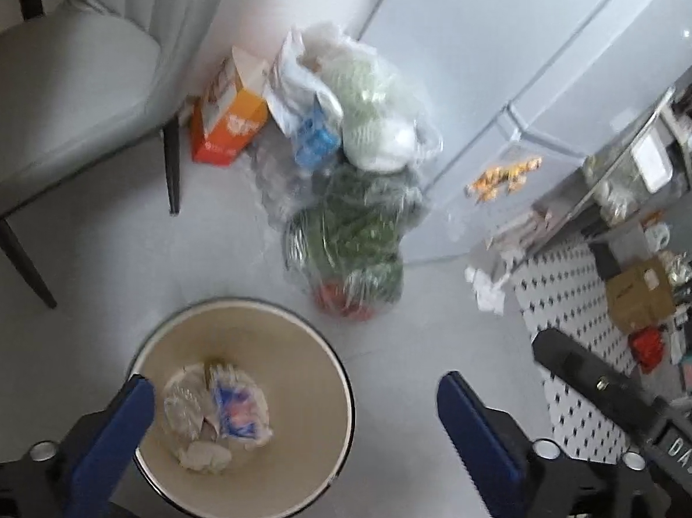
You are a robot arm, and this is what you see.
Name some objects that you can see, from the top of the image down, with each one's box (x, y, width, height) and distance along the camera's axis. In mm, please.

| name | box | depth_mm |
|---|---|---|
| plastic bag of vegetables | [265, 23, 178, 151] | 640 |
| white plastic bag | [304, 26, 139, 148] | 627 |
| orange cardboard box | [191, 47, 78, 119] | 777 |
| plastic bag of vegetables | [284, 163, 144, 158] | 755 |
| crumpled white tissue | [465, 266, 45, 50] | 1162 |
| crumpled white tissue | [179, 441, 53, 33] | 493 |

